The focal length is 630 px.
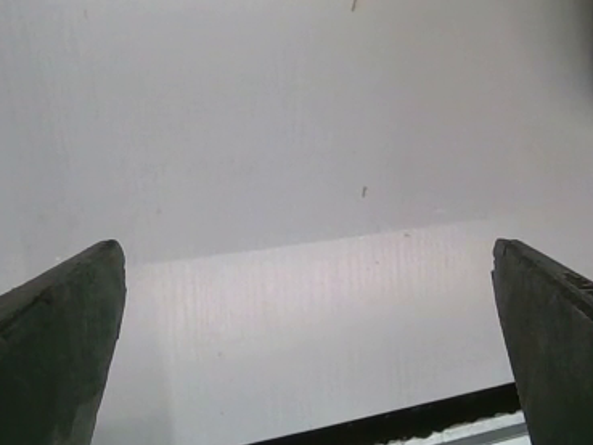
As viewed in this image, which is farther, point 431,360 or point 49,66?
point 431,360

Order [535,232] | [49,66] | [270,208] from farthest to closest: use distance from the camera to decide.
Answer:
[535,232], [270,208], [49,66]

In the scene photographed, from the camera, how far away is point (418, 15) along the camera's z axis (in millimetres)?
308

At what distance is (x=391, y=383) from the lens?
0.367 m

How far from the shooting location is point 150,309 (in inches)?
12.30

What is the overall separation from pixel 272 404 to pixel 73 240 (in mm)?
139

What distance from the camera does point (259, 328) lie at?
13.09 inches

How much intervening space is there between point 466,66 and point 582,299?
24.4 cm

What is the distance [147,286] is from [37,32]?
0.414ft

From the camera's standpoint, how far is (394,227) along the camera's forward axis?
33.9 centimetres

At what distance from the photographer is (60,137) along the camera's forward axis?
0.277 m

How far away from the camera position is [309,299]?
1.103 feet

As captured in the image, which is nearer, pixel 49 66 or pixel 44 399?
pixel 44 399

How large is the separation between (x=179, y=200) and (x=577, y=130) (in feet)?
0.755

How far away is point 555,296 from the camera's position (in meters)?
0.111

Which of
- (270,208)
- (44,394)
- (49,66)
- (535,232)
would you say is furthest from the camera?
(535,232)

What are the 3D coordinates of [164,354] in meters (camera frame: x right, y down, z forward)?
(-0.066, 0.066, 0.321)

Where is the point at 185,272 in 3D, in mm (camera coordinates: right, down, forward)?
(-54, 24, 312)

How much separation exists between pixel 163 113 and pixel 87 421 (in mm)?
182

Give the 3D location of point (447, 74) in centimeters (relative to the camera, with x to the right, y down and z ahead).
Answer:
(7.9, -7.8, 32.1)

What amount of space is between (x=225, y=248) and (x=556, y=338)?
21.9cm

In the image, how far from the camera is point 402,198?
0.335 meters
